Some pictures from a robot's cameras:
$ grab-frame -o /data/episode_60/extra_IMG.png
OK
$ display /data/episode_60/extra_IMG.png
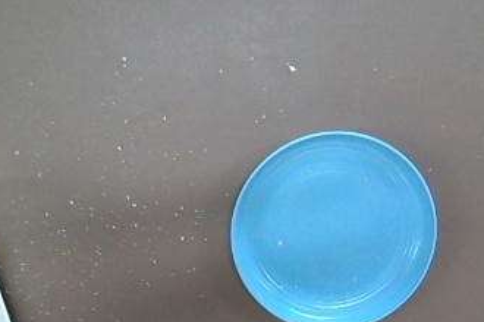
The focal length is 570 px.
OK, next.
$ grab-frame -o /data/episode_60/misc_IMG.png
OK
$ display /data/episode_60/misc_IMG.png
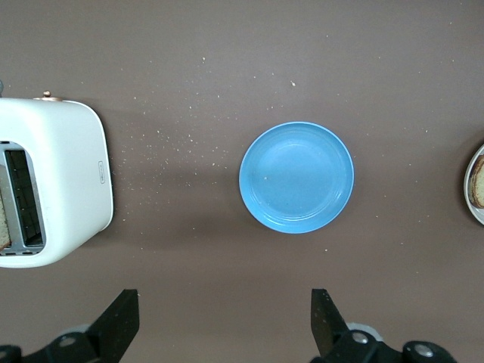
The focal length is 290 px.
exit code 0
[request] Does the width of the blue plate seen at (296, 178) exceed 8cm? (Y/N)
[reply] Y
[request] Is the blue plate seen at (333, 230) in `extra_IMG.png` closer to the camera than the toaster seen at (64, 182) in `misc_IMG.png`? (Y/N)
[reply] N
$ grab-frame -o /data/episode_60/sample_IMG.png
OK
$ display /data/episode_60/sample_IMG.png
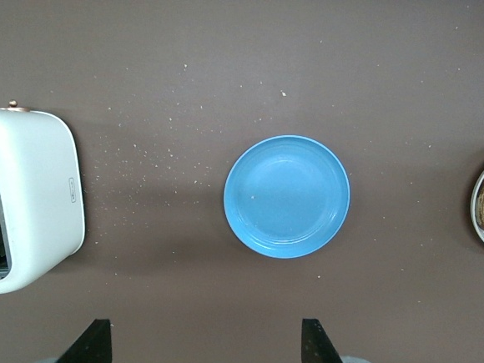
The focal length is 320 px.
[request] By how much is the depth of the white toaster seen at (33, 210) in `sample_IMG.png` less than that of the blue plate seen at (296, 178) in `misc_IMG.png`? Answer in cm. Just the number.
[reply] 13.7
